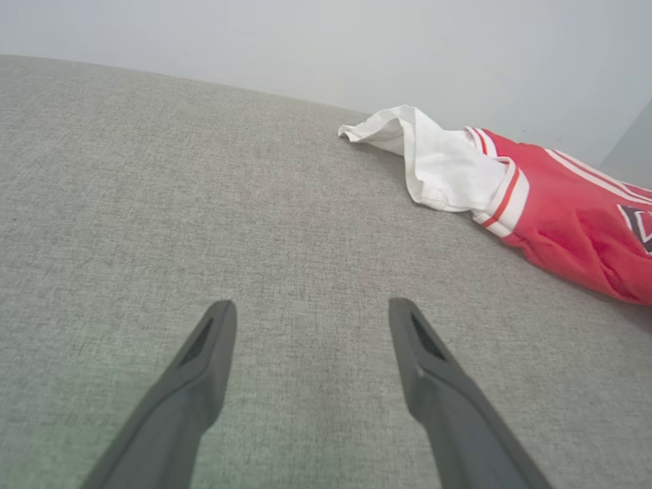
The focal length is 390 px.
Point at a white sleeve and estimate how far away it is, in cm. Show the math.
Location: (453, 176)
Edges: (377, 113), (486, 205)
Apparent size = sqrt((486 - 377)^2 + (205 - 113)^2) = 143 px
Real size: about 9.4 cm
Depth = focal length * real size / apparent size = 390 * 9.4 / 143 = 25.6 cm
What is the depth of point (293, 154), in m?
0.26
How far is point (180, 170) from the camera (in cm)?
22.6
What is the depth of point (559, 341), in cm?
18.5
